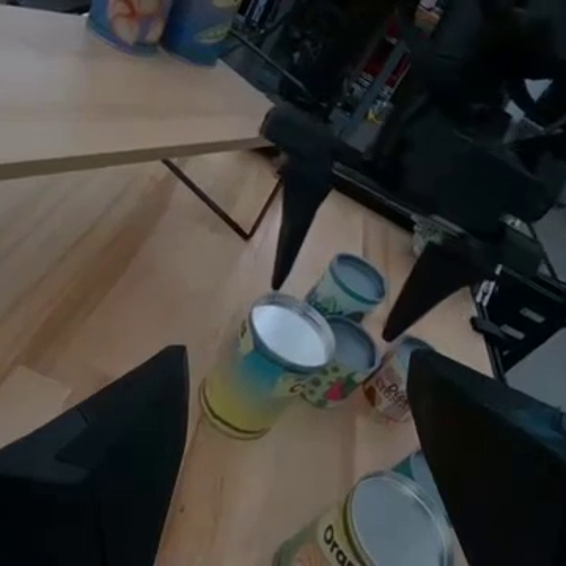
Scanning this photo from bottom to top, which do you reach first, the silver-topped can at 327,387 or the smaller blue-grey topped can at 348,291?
the silver-topped can

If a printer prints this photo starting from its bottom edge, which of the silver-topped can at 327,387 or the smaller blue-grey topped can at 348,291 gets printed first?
the silver-topped can

